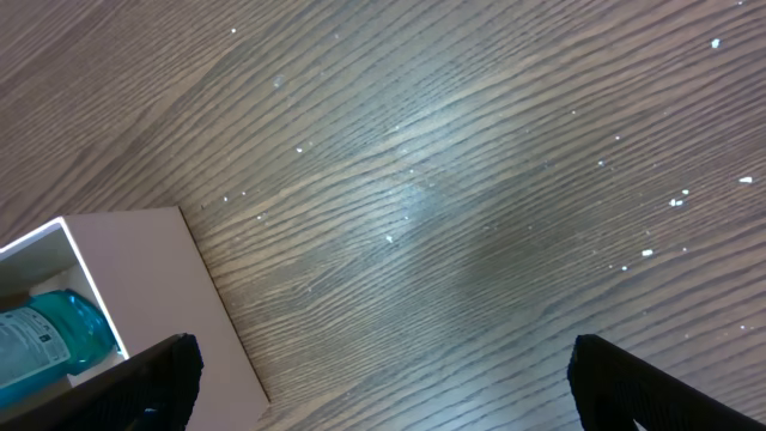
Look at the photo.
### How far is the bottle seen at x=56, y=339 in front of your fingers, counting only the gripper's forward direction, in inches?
6.6 inches

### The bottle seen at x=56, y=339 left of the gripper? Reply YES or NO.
YES

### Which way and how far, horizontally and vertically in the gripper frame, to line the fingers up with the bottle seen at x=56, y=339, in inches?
left by 10.3 inches and down by 5.9 inches

